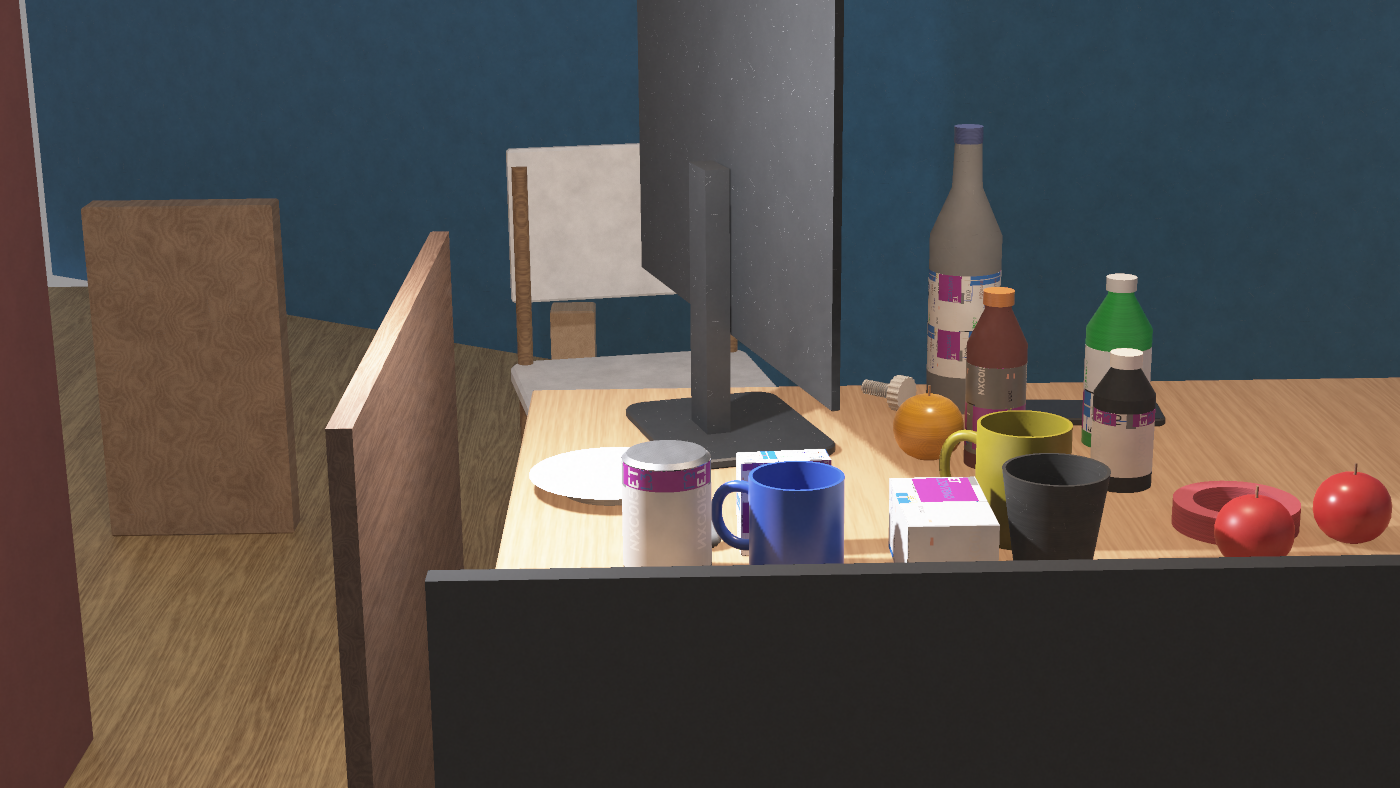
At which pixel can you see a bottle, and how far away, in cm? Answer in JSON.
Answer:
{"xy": [1124, 422], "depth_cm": 186.6}

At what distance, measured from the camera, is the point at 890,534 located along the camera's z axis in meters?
1.73

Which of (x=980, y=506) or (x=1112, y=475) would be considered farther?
(x=1112, y=475)

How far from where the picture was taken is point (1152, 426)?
1.88m

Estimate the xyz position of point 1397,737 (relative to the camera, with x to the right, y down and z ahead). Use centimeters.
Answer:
(46.4, 22.9, 133.9)

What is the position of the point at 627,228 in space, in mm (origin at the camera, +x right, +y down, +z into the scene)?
(-130, -298, 3622)

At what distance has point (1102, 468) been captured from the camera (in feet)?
5.48

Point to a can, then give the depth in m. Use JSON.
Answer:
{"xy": [666, 504], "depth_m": 1.631}

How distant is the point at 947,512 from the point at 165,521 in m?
2.80

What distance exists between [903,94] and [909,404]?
110.79 inches

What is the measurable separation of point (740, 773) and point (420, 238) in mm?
4402

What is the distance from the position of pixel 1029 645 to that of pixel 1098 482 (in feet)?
1.13

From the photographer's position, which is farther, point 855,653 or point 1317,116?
point 1317,116

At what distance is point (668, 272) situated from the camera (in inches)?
87.49

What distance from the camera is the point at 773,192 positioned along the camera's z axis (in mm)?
1857

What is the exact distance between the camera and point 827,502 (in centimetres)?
164.0

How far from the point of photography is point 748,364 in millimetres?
3631

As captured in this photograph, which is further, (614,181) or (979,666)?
(614,181)

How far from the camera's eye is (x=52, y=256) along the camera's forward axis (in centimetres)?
650.0
